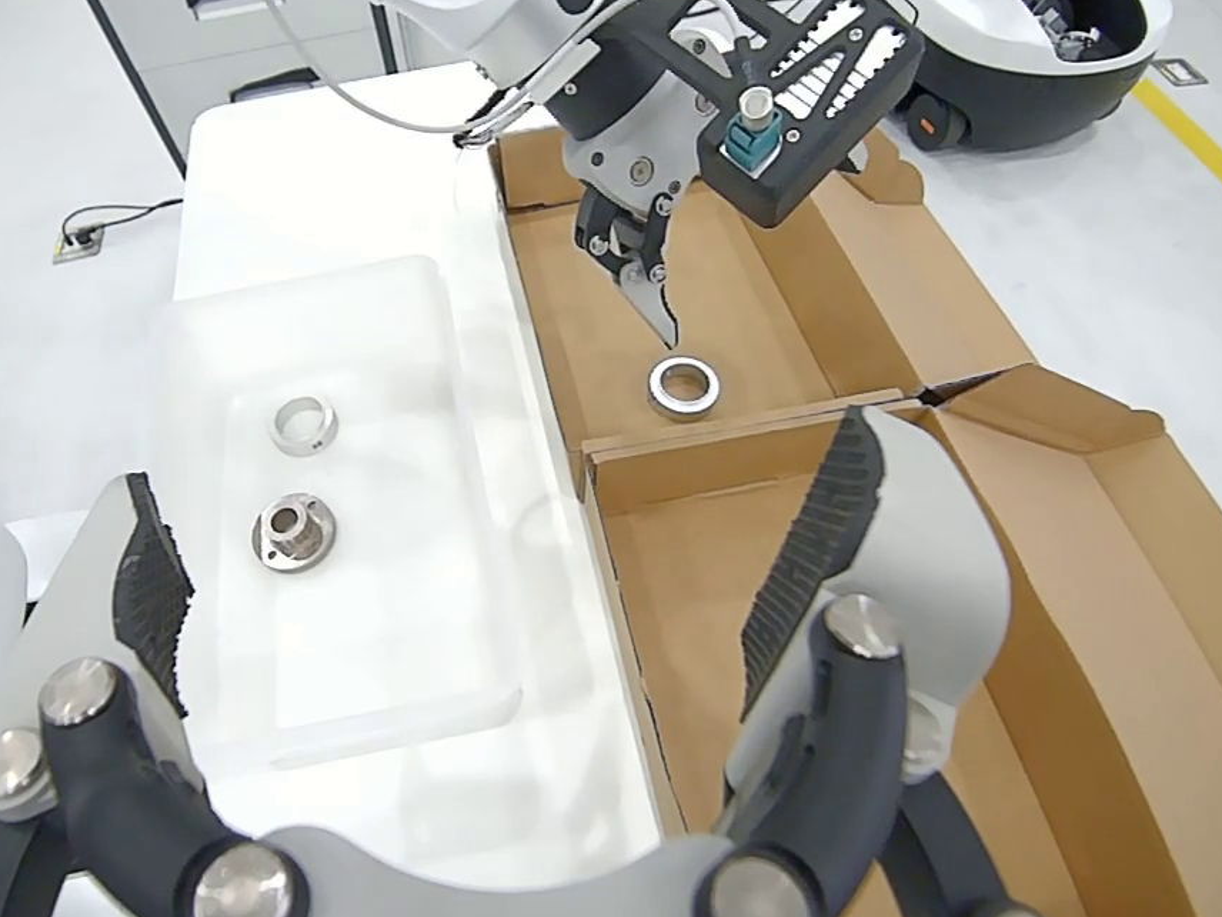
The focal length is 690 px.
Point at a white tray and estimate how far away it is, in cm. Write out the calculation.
Pixel: (394, 643)
Edge pixels: (288, 282), (366, 751)
Size in the image = √((366 - 288)² + (751 - 282)²) = 475 px
Physical size ≈ 30.7 cm
Depth = focal length · physical size / size in the image = 690 · 30.7 / 475 = 44.6 cm
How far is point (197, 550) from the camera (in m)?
0.47
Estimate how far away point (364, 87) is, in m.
0.75
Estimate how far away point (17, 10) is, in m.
2.25
